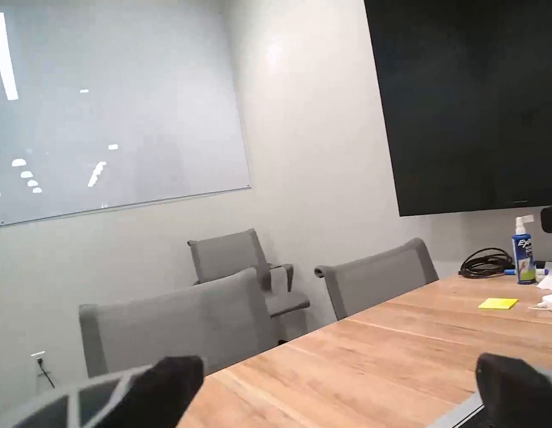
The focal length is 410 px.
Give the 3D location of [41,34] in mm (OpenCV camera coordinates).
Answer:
(-1322, -1004, 2298)

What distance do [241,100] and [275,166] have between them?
555mm

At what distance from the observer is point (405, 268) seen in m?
1.27

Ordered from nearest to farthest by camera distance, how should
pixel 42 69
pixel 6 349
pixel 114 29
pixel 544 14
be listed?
pixel 544 14, pixel 6 349, pixel 42 69, pixel 114 29

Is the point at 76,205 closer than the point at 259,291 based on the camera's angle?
No

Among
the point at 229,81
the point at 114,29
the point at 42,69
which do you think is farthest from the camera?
the point at 229,81

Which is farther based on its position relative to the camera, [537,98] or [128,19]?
[128,19]

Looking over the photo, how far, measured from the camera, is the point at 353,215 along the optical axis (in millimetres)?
1966

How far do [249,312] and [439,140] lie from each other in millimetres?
828

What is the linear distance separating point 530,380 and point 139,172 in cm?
258.7

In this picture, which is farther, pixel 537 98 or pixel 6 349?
pixel 6 349

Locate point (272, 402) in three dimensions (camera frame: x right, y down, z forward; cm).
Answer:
(-1.2, 31.5, 66.9)

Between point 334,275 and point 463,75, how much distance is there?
0.73 metres

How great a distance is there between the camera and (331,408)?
0.60 metres

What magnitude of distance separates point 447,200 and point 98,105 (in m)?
2.01

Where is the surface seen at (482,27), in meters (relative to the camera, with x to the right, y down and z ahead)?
(0.583, -0.554, 1.112)

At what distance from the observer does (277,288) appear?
2.60 metres

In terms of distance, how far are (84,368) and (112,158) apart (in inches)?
46.66

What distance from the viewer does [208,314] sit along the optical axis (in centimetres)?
104.0

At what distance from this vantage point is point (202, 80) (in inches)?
107.52

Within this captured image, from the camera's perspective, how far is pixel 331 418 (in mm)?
571

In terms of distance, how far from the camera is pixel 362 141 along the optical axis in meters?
1.82

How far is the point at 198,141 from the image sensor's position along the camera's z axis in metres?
2.69
